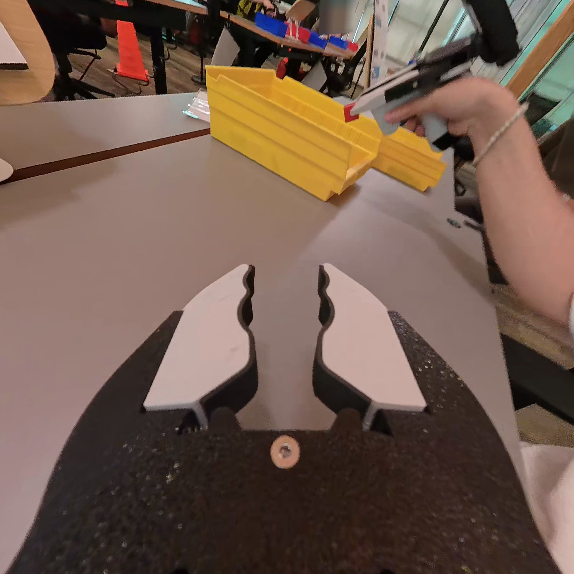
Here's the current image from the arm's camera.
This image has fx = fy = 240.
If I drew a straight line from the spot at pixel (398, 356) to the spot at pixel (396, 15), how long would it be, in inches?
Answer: ~305.5 inches
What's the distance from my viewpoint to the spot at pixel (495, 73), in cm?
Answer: ~436.2 centimeters
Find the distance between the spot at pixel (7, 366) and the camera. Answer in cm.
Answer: ~16.1 centimeters
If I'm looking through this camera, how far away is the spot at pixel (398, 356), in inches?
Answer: ~2.9 inches
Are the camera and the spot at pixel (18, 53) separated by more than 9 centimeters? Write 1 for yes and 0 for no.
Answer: 1
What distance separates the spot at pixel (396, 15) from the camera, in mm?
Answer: ~4957 millimeters
